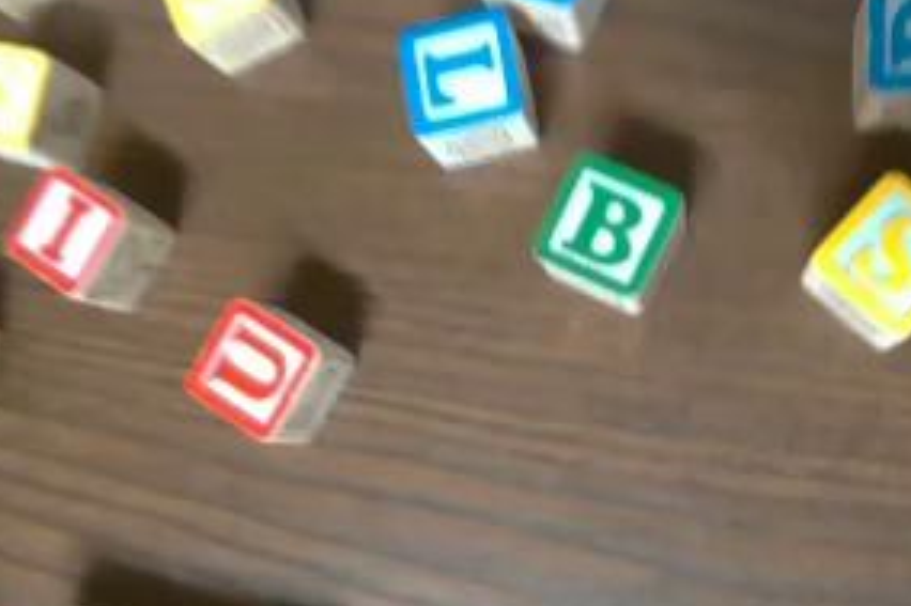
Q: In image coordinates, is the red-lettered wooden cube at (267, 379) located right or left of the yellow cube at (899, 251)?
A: Left
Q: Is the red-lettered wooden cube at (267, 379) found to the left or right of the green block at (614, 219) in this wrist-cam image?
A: Left
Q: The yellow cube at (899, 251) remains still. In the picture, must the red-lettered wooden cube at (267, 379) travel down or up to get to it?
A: Up
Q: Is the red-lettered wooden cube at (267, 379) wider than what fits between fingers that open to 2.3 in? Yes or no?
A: No
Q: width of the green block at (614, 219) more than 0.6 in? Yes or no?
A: Yes
